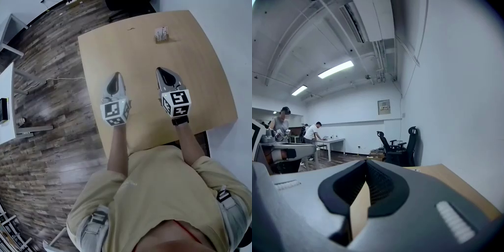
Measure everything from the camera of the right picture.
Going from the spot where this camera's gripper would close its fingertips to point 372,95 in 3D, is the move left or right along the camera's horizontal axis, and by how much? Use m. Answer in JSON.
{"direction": "left", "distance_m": 0.158}

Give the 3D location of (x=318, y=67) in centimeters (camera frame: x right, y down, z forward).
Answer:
(-190.9, -200.4, 159.2)

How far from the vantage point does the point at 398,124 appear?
101.74 inches

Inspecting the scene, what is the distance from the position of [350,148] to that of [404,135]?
220.9cm

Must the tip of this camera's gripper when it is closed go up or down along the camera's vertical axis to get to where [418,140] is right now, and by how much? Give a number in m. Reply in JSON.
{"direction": "down", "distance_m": 0.213}

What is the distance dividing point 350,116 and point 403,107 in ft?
6.837

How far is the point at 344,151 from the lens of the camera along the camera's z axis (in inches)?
116.52

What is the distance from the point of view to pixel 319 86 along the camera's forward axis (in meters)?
2.530

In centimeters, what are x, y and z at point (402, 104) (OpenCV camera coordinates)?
(85.5, -75.1, 250.7)

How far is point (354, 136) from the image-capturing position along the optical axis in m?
2.937

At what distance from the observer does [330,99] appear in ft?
10.157

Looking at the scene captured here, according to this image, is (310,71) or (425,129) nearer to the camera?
(425,129)

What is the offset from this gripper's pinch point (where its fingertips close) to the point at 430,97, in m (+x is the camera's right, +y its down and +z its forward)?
(0.685, -0.391, 0.703)

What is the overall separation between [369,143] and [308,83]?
376.6cm

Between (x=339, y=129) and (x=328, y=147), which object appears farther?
(x=339, y=129)

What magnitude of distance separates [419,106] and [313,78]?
3674 mm

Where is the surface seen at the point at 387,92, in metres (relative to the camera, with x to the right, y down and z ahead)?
(0.380, -1.255, 2.652)

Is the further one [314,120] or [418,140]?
[314,120]

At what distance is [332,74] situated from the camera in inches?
83.37

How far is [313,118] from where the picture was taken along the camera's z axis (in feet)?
10.959

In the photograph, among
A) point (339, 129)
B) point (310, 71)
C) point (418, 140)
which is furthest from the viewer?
point (339, 129)

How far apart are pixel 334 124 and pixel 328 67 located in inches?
93.95

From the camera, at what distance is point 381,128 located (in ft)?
9.019

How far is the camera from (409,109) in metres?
1.847

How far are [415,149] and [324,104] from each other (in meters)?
4.280

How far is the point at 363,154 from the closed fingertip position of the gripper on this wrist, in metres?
3.019

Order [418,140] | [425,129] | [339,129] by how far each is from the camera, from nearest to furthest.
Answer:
[425,129], [418,140], [339,129]
